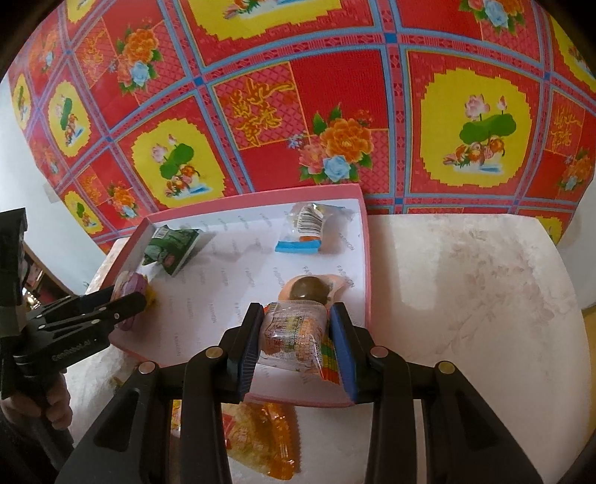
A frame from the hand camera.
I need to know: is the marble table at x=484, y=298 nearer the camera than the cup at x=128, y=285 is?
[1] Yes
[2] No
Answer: 1
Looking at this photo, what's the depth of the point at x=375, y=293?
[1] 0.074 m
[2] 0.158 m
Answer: 2
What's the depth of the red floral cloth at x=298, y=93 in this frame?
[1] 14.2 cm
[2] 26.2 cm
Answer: 1
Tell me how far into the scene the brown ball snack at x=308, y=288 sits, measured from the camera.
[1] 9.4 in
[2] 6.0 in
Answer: 2
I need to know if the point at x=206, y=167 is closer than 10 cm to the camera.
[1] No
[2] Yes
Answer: 1
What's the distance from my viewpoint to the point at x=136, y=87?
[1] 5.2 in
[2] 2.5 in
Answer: 1
